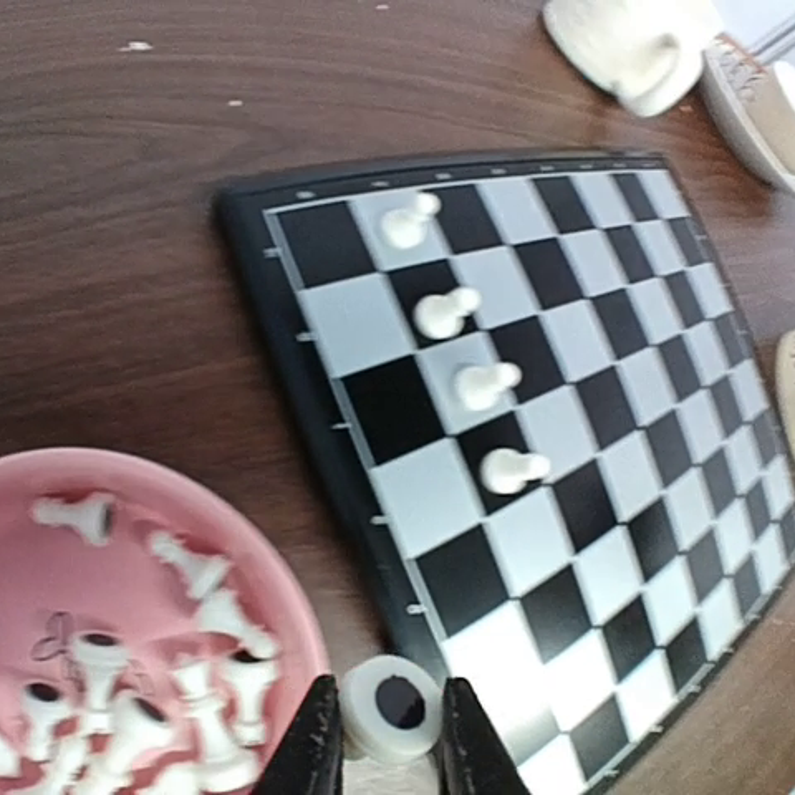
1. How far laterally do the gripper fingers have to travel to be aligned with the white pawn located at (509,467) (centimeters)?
right 4
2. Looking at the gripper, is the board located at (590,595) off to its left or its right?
right
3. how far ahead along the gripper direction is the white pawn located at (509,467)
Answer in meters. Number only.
0.10
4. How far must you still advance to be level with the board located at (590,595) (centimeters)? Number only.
9
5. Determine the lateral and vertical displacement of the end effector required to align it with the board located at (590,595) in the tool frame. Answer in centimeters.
right 8 and down 6
